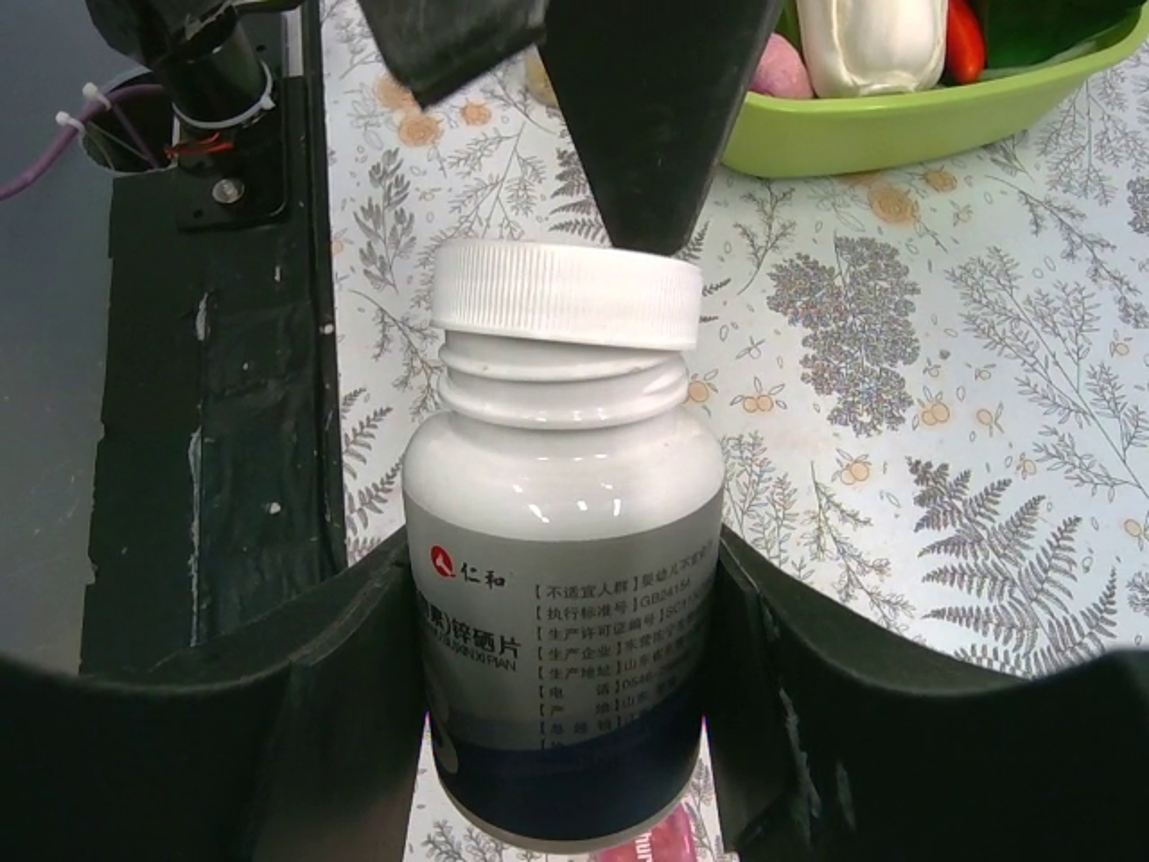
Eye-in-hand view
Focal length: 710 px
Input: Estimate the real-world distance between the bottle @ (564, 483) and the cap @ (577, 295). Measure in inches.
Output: 0.9 inches
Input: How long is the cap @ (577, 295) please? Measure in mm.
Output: 36 millimetres
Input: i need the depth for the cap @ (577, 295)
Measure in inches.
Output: 3.4 inches
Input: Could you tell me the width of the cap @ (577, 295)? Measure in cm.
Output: 1.1 centimetres
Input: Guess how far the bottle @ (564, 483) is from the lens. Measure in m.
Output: 0.092 metres
